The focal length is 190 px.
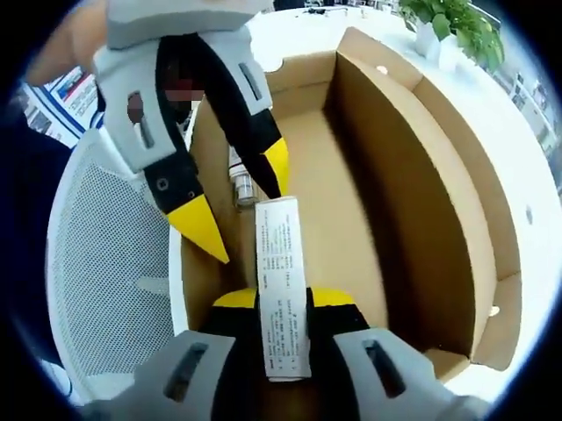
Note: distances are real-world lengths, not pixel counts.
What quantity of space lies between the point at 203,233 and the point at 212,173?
0.082 m

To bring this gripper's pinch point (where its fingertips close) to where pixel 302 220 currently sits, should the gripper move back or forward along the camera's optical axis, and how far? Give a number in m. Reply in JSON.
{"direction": "forward", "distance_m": 0.044}

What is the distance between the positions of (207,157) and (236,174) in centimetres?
3.8

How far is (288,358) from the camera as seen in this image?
0.252ft

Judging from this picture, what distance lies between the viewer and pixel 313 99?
0.204 metres

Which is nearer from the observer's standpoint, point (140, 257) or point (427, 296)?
point (427, 296)

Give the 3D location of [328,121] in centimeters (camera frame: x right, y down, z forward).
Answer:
(6.0, -10.9, 21.1)

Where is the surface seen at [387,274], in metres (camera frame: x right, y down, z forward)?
(0.093, 0.060, 0.136)

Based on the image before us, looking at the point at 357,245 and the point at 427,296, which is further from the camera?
the point at 357,245

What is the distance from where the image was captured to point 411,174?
0.105 meters

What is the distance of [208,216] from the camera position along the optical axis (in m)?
0.082

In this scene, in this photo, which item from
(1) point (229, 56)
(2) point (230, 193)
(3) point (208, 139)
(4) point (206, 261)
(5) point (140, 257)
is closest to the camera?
(1) point (229, 56)

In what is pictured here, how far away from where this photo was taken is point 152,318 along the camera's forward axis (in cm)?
28.4

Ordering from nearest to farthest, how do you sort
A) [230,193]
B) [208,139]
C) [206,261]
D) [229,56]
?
[229,56]
[206,261]
[208,139]
[230,193]

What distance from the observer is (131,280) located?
0.281m

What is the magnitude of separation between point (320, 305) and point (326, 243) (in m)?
0.082

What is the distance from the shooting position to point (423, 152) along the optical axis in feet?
0.285

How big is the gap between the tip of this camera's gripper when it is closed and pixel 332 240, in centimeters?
5.3

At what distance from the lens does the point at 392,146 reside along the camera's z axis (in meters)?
0.121

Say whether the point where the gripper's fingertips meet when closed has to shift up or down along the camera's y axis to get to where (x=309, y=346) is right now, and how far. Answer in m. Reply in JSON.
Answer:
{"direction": "down", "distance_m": 0.019}

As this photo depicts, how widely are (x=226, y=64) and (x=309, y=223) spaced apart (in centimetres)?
14.4

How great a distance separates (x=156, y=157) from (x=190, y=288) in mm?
71

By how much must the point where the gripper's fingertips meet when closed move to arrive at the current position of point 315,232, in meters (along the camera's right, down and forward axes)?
(0.020, -0.032, 0.037)

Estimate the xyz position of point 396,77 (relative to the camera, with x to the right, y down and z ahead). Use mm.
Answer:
(160, -181, 172)

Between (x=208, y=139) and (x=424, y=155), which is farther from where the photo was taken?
(x=208, y=139)

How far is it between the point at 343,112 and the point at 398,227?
14.4cm

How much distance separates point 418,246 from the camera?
10.6 centimetres
